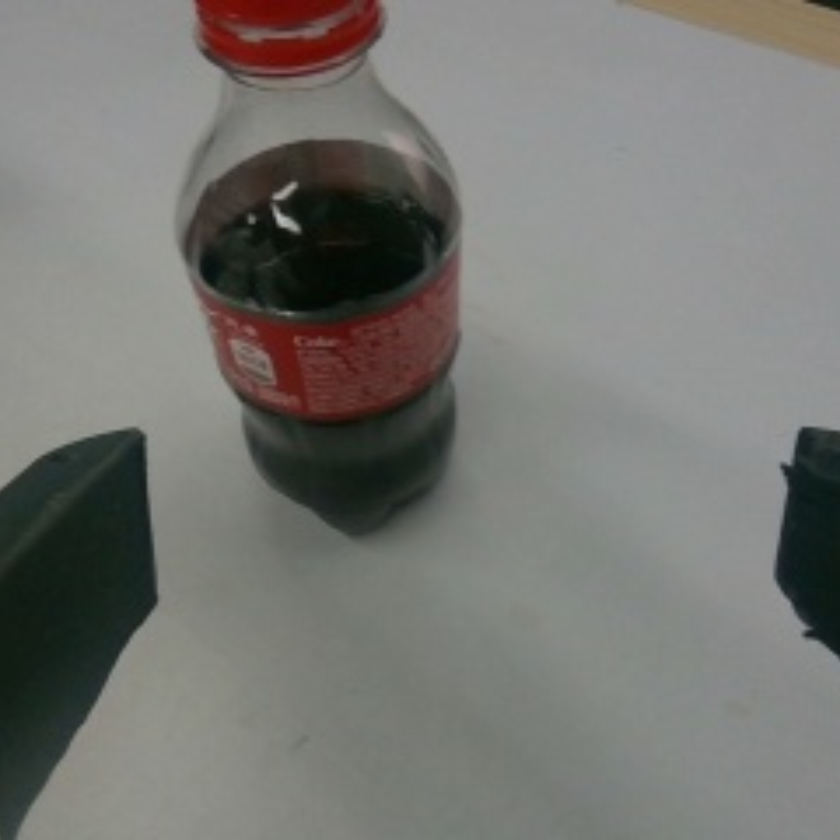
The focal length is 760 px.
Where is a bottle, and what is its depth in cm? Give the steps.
Pixel: (320, 218)
Opposite edges: (190, 267), (456, 267)
Span in pixels = 456 - 190 = 266 px
Real span ~ 5.9 cm
Depth = focal length * real span / span in pixels = 760 * 5.9 / 266 = 16.9 cm
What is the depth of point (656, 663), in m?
0.206
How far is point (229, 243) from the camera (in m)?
0.162
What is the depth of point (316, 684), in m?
0.208
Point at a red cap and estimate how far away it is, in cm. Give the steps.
Pixel: (267, 36)
Opposite edges: (201, 36), (376, 36)
Span in pixels = 376 - 201 = 175 px
Real span ~ 3.4 cm
Depth = focal length * real span / span in pixels = 760 * 3.4 / 175 = 14.8 cm
